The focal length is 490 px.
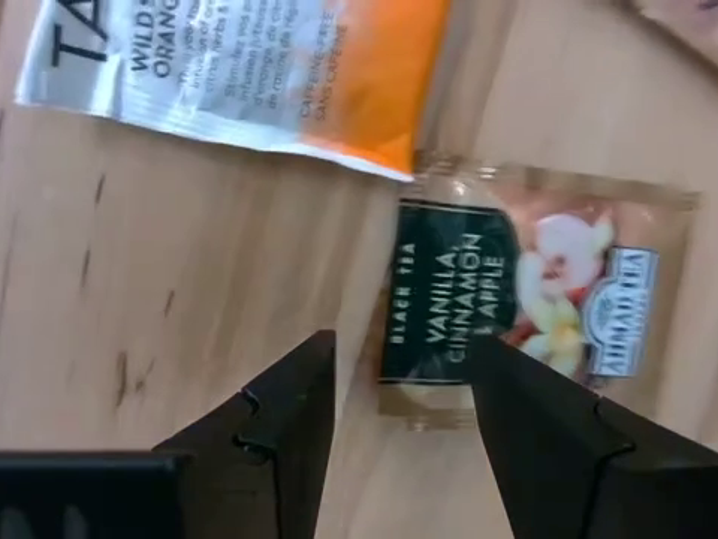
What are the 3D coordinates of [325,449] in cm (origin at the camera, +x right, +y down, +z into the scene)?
(-0.6, 3.3, 8.8)

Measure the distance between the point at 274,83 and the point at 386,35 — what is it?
0.025m

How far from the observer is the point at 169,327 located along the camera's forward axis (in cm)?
10.7

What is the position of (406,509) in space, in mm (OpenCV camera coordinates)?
(12, 63, 125)

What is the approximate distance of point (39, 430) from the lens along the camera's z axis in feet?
0.350

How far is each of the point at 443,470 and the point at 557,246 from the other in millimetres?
64

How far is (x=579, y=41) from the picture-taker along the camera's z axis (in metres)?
0.110

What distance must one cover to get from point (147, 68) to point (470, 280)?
81mm

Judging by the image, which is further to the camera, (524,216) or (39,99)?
(524,216)

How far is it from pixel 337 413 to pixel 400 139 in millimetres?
66

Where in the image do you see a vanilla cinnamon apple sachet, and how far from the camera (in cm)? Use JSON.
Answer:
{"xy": [524, 289], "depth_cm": 11.5}

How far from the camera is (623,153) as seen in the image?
0.117 meters

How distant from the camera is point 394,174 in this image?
0.344 ft

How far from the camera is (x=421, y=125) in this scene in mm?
108

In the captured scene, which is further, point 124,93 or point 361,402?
point 361,402

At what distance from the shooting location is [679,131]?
118 mm

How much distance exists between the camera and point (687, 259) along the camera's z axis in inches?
4.92
